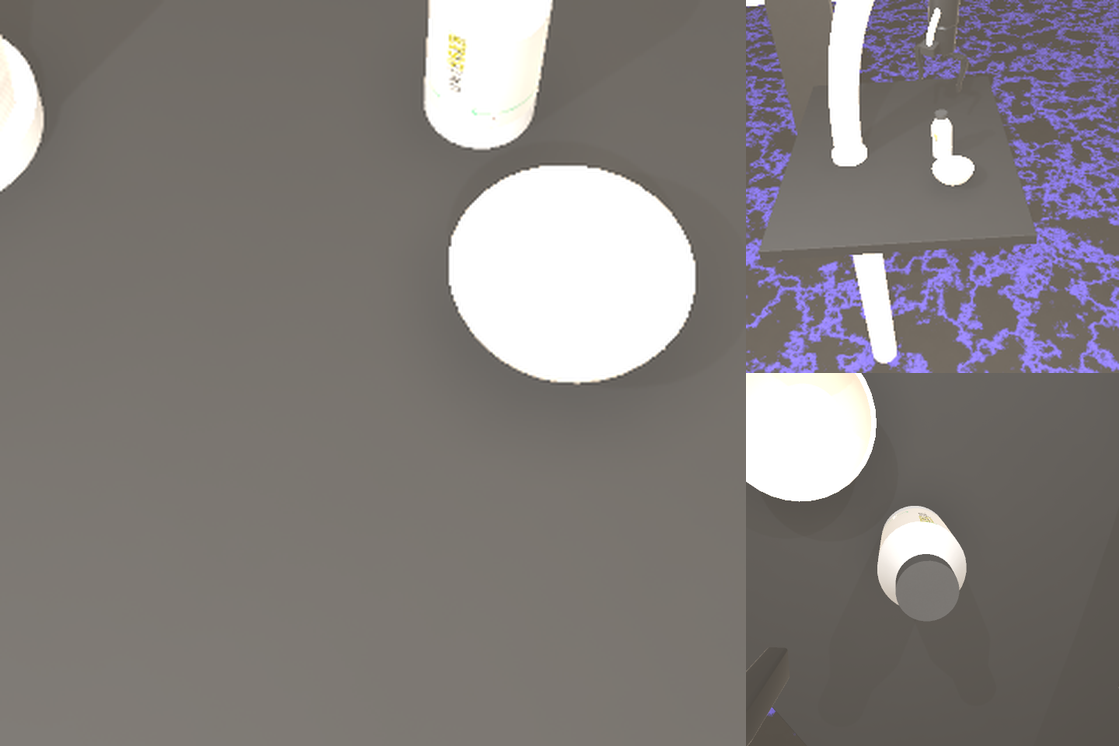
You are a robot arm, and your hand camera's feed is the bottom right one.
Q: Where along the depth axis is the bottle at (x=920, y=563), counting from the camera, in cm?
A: Close to 18.3 cm.
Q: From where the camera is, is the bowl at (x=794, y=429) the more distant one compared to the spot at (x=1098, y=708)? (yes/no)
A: no
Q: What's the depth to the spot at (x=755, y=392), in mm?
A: The spot at (x=755, y=392) sits about 258 mm away.
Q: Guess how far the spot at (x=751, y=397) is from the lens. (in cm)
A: Around 25.8 cm.
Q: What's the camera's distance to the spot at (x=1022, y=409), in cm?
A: It's roughly 28.8 cm from the lens.
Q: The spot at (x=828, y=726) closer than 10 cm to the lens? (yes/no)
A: no
